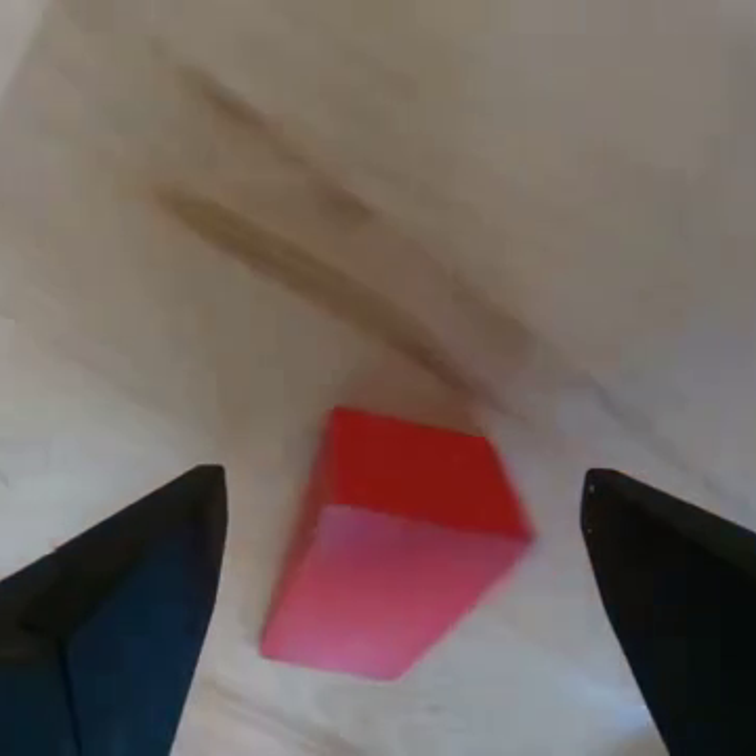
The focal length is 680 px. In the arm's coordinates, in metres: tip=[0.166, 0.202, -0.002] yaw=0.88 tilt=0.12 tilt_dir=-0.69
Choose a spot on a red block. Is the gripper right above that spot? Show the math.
Red block: pixel (395, 542)
Where the gripper would land: (413, 487)
Gap right in the image ≈ -0.004 m
Gap up in the image ≈ -0.003 m
Image right, in the arm's axes = (cos(yaw), sin(yaw)) = (cos(0.88), sin(0.88)) = (0.637, 0.771)
Image up, in the arm's axes = (-sin(yaw), cos(yaw)) = (-0.771, 0.637)
Move = gap right × image right + gap up × image up = -0.004 × (0.637, 0.771) + (-0.003) × (-0.771, 0.637) = (0.000, -0.005) m
Goal = tip + move = (0.166, 0.202) + (0.000, -0.005) = (0.166, 0.197) m
Length of the move = √(0.000² + (-0.005)²) = 0.005 m
Lined up (within 0.02 m)? 0.005 < 0.02, so yes
